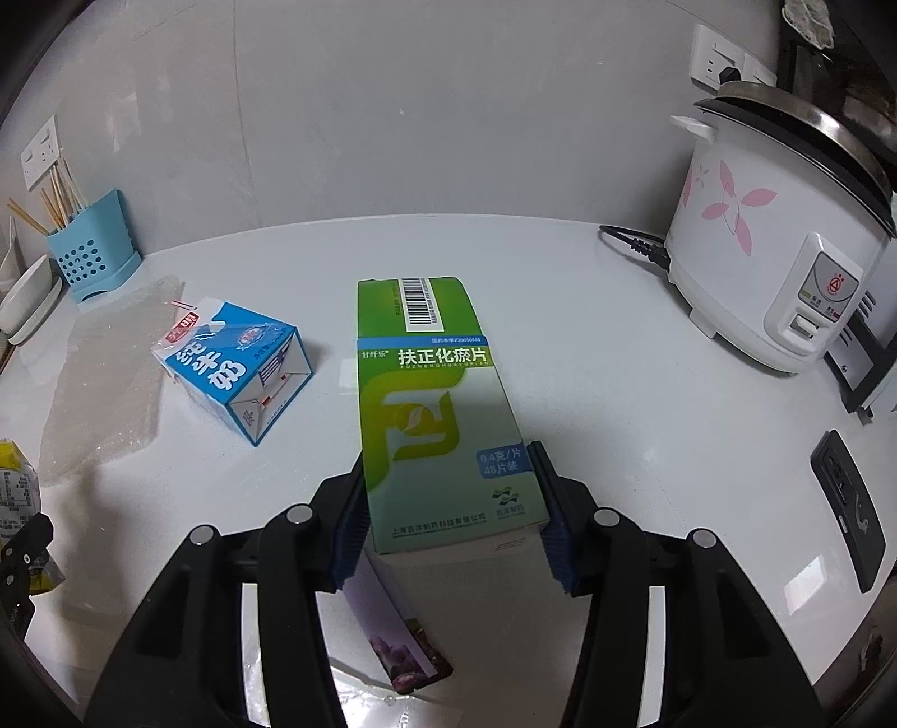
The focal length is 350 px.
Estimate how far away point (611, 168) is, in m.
0.339
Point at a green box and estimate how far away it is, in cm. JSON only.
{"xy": [453, 486], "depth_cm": 9.1}
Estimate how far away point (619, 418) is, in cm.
20.2
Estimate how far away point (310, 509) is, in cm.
7.4
